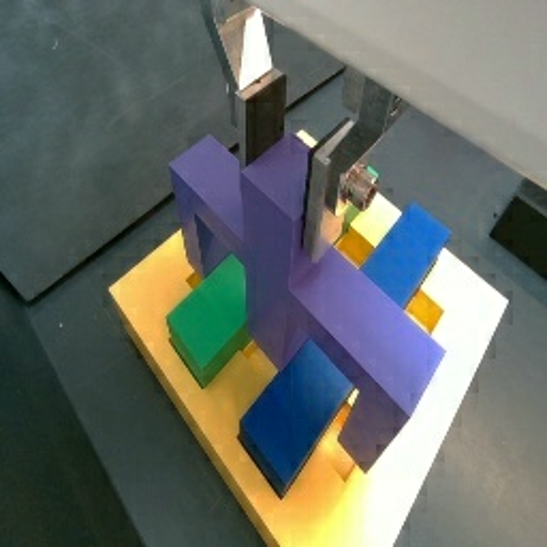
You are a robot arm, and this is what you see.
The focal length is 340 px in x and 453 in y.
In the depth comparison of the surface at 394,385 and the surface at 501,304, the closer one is the surface at 394,385.
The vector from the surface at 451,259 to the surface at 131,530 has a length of 0.297 m.
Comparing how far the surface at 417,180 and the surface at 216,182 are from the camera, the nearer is the surface at 216,182.
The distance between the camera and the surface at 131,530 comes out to 0.225 m.
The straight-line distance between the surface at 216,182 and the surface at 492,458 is 0.272 m.
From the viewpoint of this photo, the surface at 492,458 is 0.269 m away.
